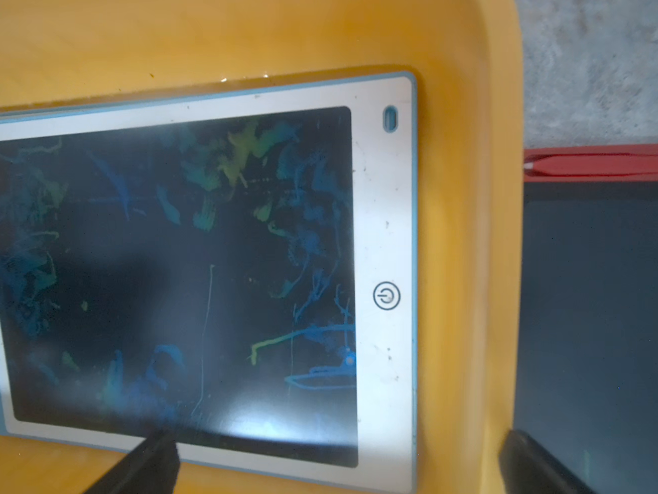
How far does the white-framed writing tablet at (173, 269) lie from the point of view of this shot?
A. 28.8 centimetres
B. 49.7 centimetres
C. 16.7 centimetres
C
